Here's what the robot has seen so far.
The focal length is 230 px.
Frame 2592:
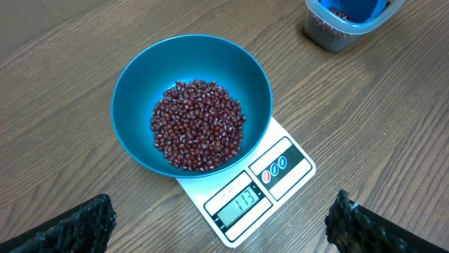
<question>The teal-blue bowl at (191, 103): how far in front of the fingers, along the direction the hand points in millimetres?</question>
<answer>202</answer>
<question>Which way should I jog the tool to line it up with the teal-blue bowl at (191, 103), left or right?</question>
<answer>left</answer>
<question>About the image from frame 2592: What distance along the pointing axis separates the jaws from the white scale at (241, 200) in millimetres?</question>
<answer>139</answer>
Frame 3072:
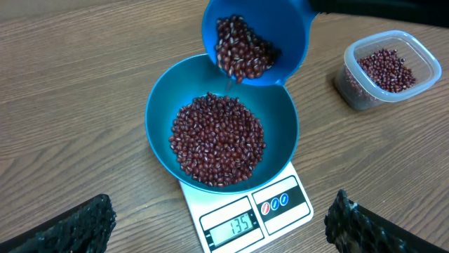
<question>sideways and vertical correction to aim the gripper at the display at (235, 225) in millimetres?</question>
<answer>right: 13; down: 159</answer>
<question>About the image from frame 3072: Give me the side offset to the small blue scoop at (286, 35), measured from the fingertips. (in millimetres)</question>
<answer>right: 50</answer>
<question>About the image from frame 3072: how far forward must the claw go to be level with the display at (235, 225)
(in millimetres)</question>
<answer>127</answer>
